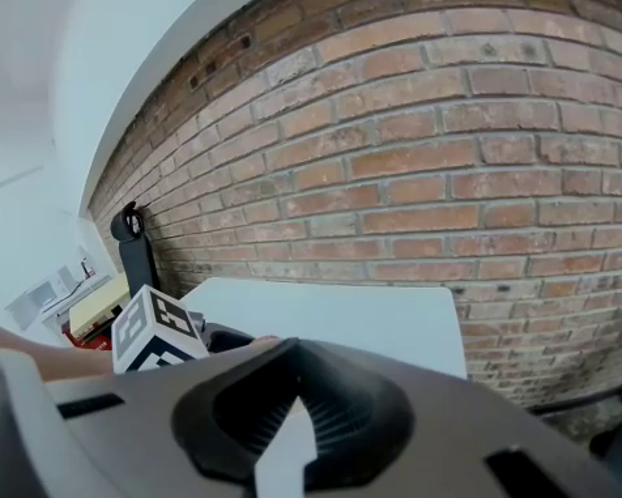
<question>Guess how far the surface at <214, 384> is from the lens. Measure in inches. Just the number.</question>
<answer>2.3</answer>
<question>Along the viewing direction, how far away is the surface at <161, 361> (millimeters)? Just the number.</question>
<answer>131</answer>
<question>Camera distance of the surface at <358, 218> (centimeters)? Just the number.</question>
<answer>39.8</answer>
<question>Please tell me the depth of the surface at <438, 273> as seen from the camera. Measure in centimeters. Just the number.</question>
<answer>37.5</answer>
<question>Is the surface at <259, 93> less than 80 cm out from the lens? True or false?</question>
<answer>true</answer>
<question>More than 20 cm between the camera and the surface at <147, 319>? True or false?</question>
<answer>false</answer>
